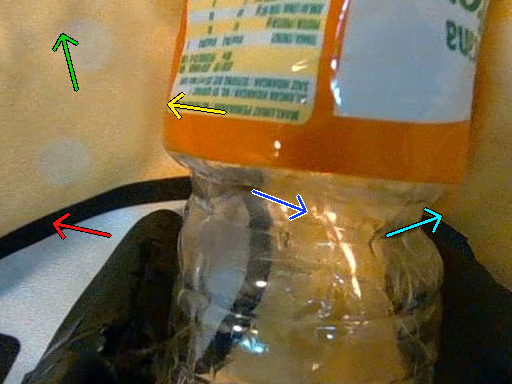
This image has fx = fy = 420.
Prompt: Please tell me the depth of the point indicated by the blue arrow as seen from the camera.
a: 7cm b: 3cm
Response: a

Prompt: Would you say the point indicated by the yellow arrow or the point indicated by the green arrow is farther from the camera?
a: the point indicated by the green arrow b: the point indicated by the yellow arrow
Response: a

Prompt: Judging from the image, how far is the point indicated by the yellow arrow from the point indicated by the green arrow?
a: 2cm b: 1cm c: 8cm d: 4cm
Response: d

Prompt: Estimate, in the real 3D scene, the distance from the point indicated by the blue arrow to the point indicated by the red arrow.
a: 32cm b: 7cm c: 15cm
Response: b

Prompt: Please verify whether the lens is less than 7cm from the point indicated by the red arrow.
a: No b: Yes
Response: a

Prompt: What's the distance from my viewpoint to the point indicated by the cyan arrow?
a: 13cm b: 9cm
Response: b

